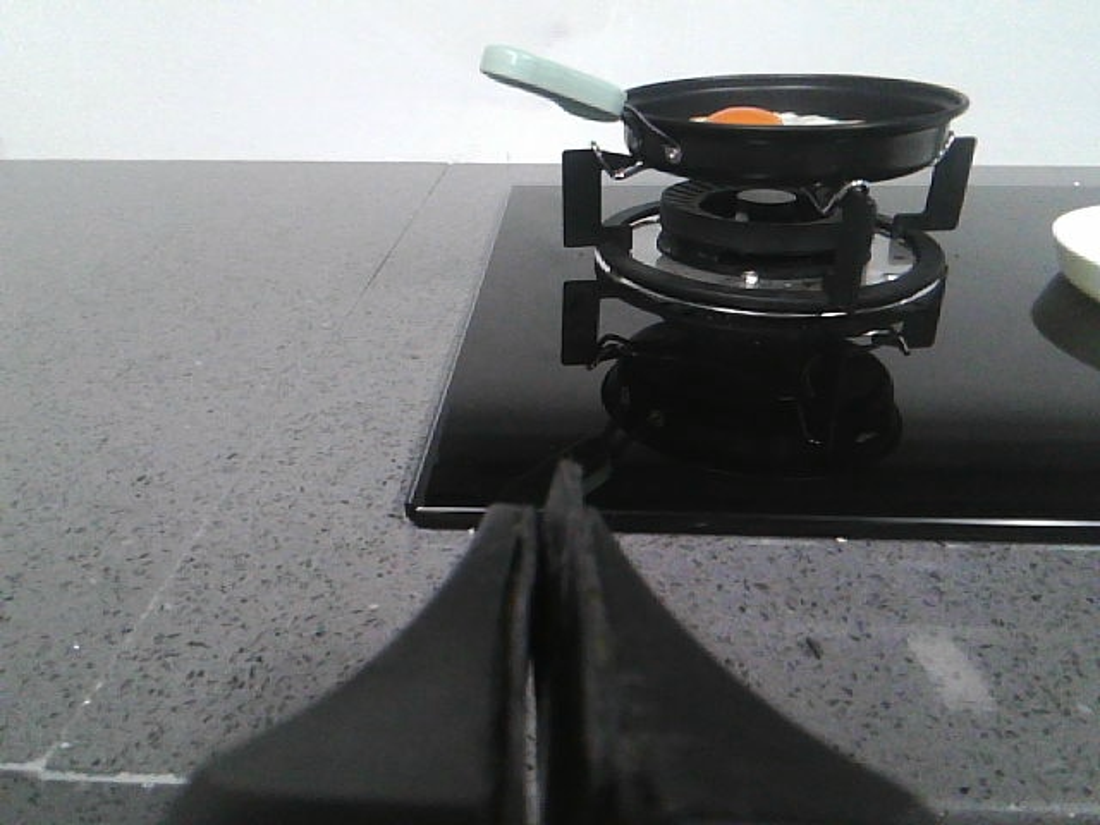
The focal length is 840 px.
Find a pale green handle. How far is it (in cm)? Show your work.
Location: (550, 74)
Opposite edges: (483, 57), (622, 110)
Size in pixels = √((622 - 483)² + (110 - 57)²) = 149 px
Physical size ≈ 6.2 cm
Distance from the camera = focal length · physical size / size in pixels = 840 · 6.2 / 149 = 35.0 cm
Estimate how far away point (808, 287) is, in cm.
39.1
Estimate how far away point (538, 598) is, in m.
0.107
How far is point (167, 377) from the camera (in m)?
0.340
